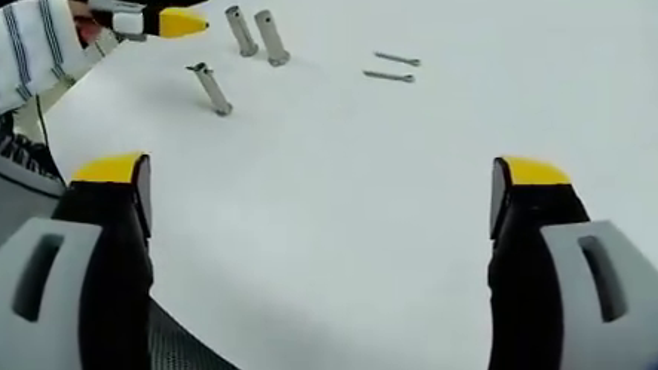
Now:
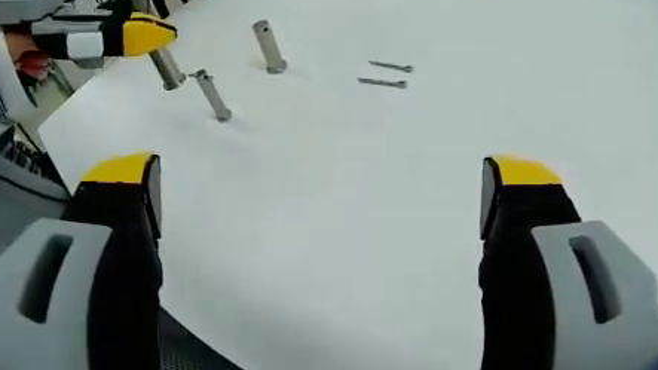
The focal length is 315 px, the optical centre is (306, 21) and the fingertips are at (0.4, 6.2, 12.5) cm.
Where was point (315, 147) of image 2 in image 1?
[319, 144]
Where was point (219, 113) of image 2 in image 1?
[219, 107]
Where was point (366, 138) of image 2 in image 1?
[371, 135]
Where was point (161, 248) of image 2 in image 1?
[150, 248]
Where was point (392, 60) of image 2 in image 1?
[399, 52]
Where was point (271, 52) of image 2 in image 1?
[273, 43]
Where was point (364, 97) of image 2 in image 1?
[370, 91]
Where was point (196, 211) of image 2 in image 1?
[195, 206]
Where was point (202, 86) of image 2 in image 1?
[202, 80]
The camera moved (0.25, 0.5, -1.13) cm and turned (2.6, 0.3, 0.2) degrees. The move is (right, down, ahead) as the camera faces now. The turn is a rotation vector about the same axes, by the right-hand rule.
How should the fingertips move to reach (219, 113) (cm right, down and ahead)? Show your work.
In image 1: (219, 107)
Lens distortion: too large to triangulate
Depth ≈ 32.0 cm
Right of the camera ≈ -9.4 cm
Down from the camera ≈ 9.9 cm
From the fingertips = (right, down, depth) - fingertips = (-9.4, 9.9, 32.0) - (0.4, 6.2, 12.5) = (-9.8, 3.7, 19.5) cm
If I closed now, would that point be between the fingertips? no
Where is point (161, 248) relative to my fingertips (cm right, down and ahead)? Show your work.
In image 1: (150, 248)
Lens distortion: large, but it mostly cancels out here
With the camera's turn undone = (150, 248) rotated by (-2.6, -0.3, -0.2) degrees = (143, 272)
Shift in y = 272 - 248 = 24 px
Pixels from centre = 272 - 21 = 251 px
Depth = (focal length · move down - pixels from centre · move ahead) / shift = (315 · 0.5 - 251 · (-1.13)) / 24 = (157.5 - (-283.63)) / 24 = 441.13 / 24 = 18.4 cm
Right of the camera ≈ -11.7 cm
Down from the camera ≈ 18.3 cm
From the fingertips = (right, down, depth) - fingertips = (-11.7, 18.3, 18.4) - (0.4, 6.2, 12.5) = (-12.1, 12.1, 5.9) cm
If I closed now, would that point be between the fingertips? no
